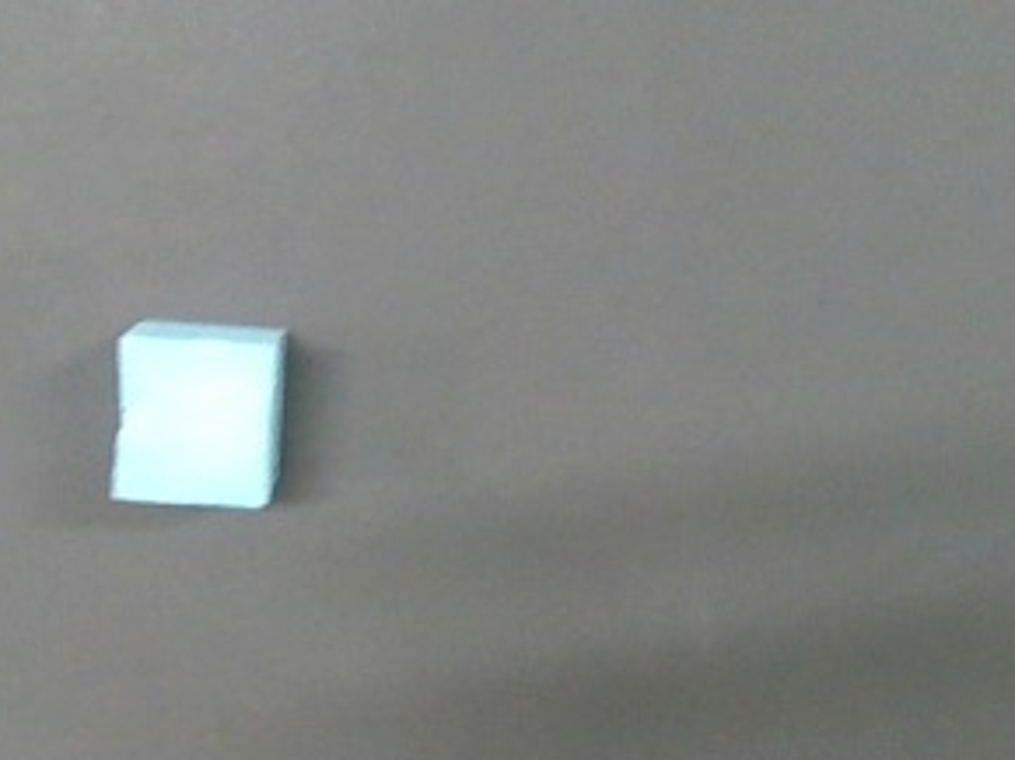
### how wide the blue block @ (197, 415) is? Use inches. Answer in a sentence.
From the image, the width of the blue block @ (197, 415) is estimated at 2.5 inches.

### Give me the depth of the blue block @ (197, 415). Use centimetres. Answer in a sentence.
Looking through the camera, the blue block @ (197, 415) is about 51.4 centimetres away.

